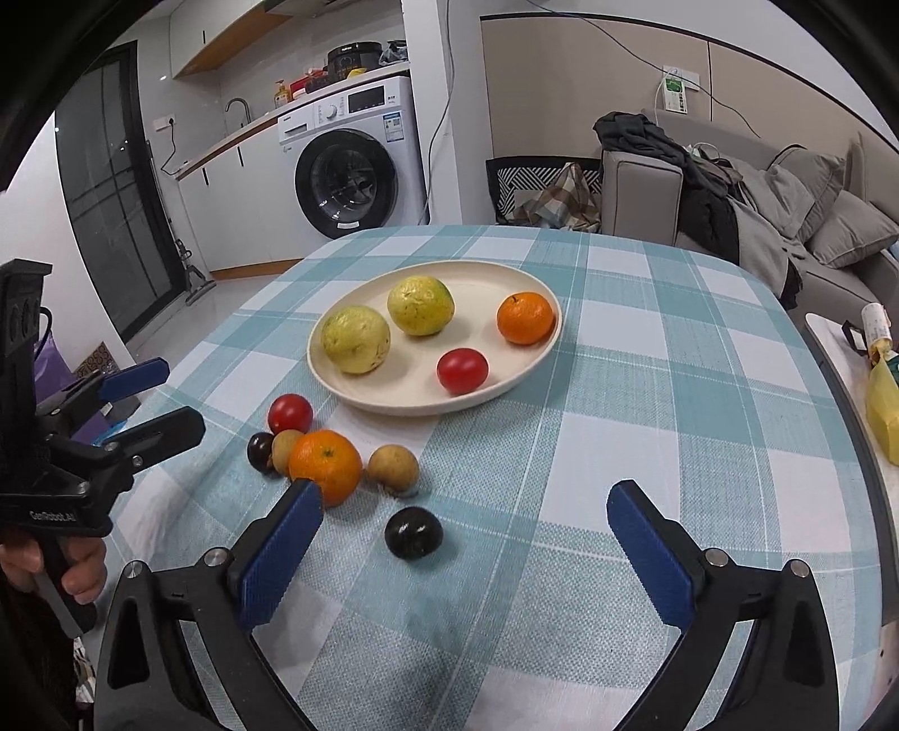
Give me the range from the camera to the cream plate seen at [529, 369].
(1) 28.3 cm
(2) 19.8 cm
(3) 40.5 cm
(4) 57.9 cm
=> 2
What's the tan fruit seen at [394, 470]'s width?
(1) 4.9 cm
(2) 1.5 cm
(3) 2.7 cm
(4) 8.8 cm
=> 3
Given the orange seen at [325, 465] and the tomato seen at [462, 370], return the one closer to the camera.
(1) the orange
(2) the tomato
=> 1
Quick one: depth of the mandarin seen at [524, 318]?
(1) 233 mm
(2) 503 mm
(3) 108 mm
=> 1
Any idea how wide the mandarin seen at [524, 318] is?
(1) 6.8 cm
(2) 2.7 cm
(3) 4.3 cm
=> 3
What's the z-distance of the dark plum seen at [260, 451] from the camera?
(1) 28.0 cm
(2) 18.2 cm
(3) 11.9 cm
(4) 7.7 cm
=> 2
